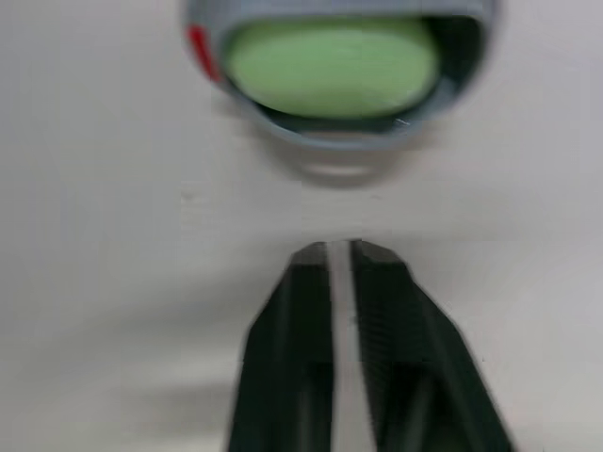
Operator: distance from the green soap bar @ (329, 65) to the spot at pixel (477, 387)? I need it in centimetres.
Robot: 6.6
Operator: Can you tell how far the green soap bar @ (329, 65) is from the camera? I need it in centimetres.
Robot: 7.3
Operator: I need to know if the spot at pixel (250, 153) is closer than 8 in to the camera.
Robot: Yes
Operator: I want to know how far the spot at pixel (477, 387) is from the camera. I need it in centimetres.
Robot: 6.3
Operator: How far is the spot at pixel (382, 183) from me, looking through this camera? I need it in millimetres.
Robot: 103
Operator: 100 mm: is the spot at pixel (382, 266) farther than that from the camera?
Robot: No
